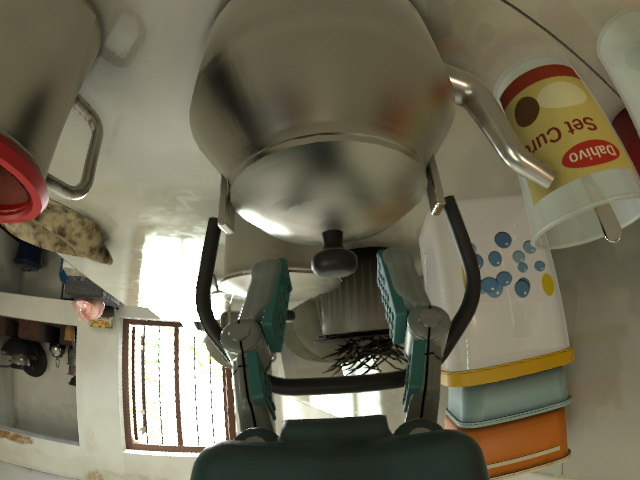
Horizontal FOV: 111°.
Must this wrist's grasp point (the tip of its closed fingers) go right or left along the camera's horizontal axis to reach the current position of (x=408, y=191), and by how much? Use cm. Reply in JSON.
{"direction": "right", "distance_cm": 2.9}

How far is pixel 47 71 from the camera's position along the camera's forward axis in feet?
0.294

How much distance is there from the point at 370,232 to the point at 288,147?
58mm

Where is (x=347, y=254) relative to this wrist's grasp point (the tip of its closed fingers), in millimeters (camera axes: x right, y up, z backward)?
(5, 11, -4)

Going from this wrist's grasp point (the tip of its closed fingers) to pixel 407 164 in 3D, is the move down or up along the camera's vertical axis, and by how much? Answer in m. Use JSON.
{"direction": "up", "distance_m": 0.043}

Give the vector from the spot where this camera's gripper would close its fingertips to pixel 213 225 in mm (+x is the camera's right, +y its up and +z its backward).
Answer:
(-50, 23, -17)

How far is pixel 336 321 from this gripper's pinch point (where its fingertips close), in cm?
36.1

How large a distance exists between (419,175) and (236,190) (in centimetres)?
7.0

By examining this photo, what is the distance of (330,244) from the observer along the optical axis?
0.128 meters

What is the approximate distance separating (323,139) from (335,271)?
0.049 meters

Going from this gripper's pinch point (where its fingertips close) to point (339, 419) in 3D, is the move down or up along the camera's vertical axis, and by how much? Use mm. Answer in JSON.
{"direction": "down", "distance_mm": 19}

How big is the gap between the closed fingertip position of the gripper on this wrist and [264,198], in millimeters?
40

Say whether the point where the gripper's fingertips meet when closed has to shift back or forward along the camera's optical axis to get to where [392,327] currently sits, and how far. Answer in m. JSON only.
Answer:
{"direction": "back", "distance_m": 0.019}

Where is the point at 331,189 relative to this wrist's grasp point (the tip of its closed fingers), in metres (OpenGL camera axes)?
(-0.001, 0.034, 0.010)

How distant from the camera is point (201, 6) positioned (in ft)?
0.416

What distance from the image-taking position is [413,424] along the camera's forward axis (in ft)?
0.208

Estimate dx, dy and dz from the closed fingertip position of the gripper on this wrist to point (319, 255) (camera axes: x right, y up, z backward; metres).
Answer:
(-0.005, 0.011, -0.005)

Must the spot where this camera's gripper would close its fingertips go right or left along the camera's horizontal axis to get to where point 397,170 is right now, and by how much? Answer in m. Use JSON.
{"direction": "right", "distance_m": 0.022}

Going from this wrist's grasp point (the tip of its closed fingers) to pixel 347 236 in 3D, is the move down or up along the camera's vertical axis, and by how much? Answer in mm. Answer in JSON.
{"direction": "up", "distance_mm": 18}

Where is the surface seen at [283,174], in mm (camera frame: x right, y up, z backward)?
(-12, 22, -108)
